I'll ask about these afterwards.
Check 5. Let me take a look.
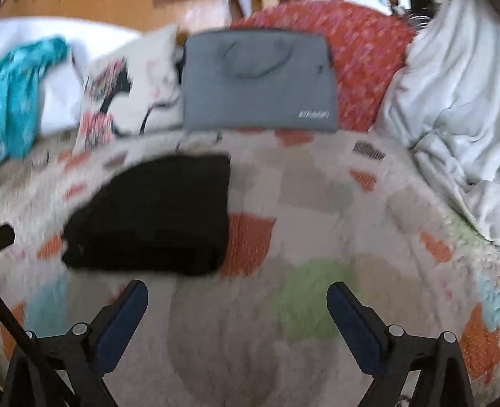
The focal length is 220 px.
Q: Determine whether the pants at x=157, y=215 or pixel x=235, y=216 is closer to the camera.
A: The pants at x=157, y=215
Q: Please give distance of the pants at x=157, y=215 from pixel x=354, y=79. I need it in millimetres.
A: 610 mm
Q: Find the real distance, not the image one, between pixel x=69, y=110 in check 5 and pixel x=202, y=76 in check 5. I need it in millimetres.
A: 515 mm
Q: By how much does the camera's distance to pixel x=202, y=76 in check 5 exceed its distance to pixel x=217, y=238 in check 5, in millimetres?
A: 296 mm
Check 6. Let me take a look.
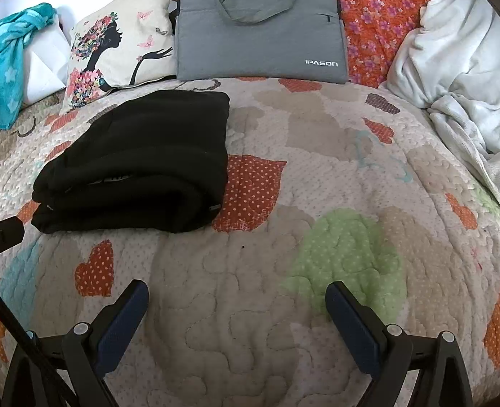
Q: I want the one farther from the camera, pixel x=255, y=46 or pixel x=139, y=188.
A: Pixel x=255, y=46
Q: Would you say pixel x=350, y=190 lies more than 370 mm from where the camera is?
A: No
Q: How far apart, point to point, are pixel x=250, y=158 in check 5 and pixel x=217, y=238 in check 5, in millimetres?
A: 230 mm
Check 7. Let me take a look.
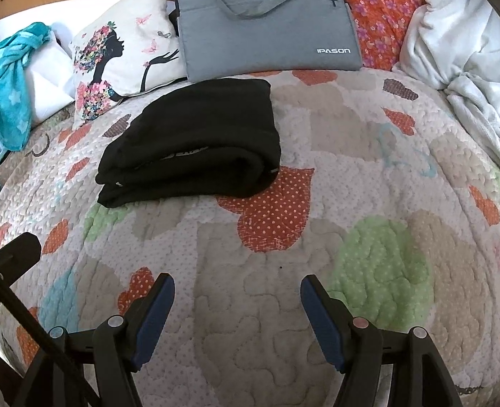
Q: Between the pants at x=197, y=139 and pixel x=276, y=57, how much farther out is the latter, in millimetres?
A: 209 mm
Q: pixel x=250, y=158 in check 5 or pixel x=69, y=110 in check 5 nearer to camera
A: Pixel x=250, y=158 in check 5
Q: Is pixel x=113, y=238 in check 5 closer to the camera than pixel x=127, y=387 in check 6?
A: No
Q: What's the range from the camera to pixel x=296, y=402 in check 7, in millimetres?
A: 82 mm
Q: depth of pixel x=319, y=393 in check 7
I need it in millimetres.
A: 83 mm
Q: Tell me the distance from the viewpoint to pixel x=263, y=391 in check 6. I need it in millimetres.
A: 77 mm
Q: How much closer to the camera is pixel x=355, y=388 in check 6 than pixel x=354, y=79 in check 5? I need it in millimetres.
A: 428 mm
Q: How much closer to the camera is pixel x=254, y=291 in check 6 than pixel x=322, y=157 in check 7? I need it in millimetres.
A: 94 mm
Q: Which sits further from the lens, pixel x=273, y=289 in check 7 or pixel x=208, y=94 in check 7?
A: Pixel x=208, y=94 in check 7
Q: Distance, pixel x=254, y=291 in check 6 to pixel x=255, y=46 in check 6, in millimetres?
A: 464 mm
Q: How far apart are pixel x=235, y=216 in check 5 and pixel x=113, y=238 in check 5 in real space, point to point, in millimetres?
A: 136 mm
